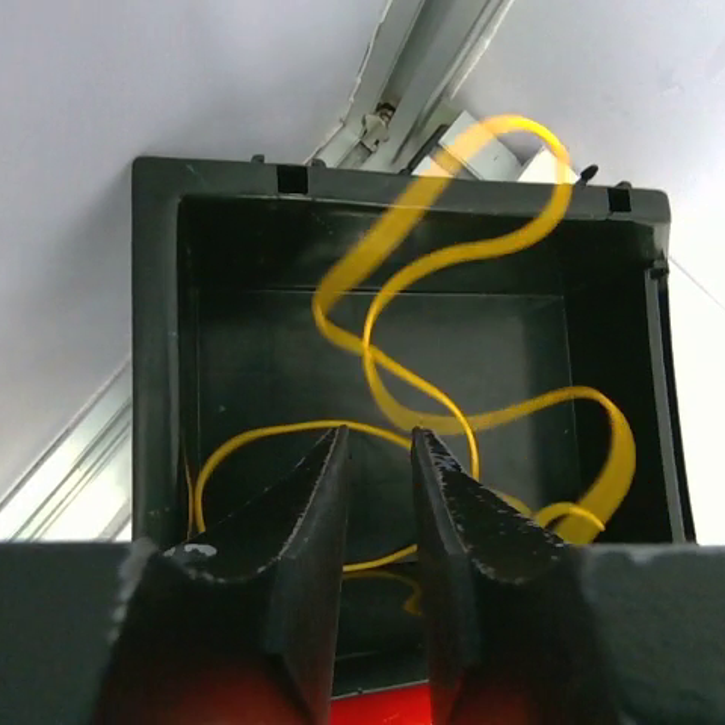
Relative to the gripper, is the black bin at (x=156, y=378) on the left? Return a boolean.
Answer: True
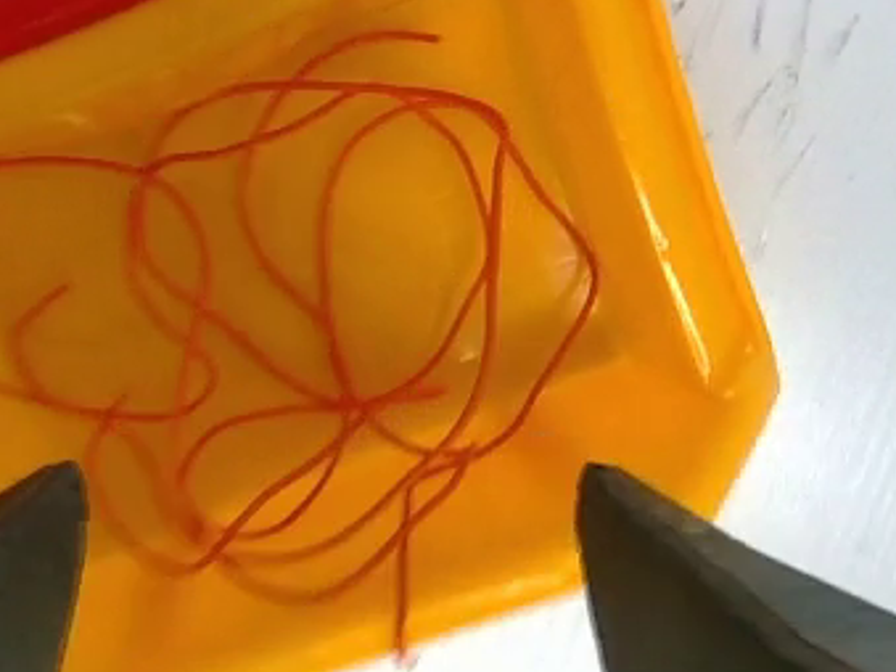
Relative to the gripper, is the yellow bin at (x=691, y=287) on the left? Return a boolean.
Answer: False
